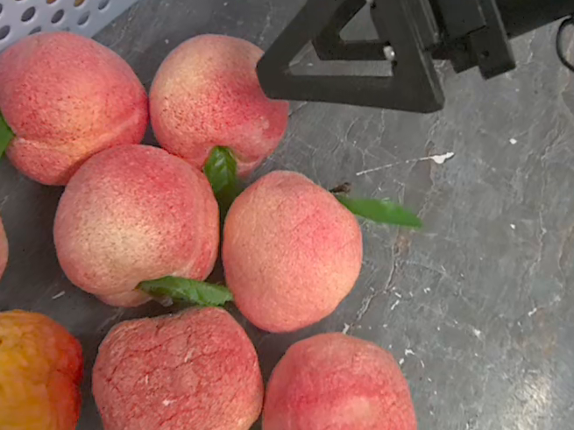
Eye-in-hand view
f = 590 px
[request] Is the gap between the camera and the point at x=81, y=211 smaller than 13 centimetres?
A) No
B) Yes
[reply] A
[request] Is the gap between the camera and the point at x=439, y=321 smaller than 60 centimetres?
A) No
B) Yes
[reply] B
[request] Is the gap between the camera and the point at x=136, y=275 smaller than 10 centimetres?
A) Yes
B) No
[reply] B
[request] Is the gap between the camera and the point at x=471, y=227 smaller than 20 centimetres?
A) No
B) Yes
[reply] A
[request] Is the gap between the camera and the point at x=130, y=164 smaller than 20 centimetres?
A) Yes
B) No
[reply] B
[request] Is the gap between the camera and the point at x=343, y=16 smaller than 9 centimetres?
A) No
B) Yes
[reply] A
